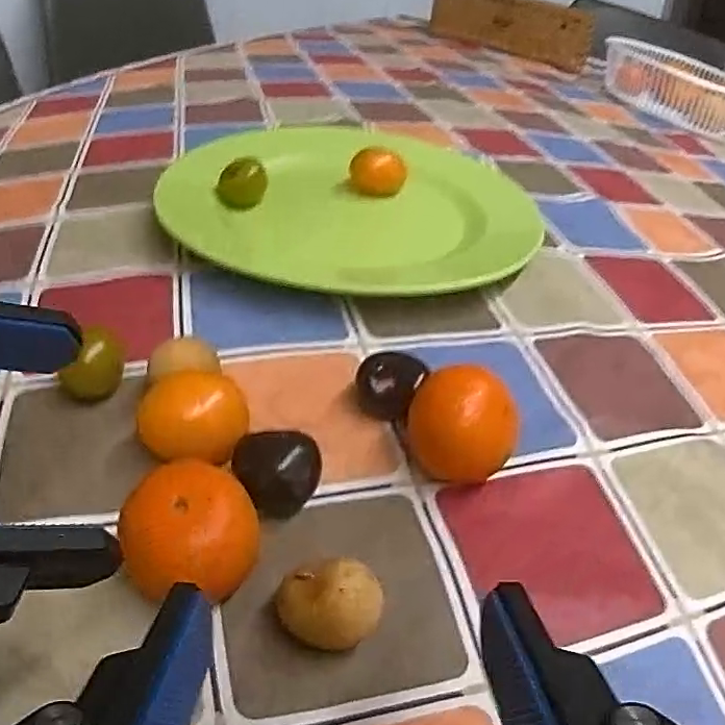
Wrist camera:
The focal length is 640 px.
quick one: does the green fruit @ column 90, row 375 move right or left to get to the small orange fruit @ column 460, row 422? Right.
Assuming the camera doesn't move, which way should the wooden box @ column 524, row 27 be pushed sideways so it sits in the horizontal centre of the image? Left.
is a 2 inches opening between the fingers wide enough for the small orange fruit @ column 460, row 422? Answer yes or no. Yes.
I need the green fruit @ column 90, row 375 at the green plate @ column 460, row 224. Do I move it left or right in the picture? Right.
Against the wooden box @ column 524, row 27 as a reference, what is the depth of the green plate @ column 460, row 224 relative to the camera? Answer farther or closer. Closer.
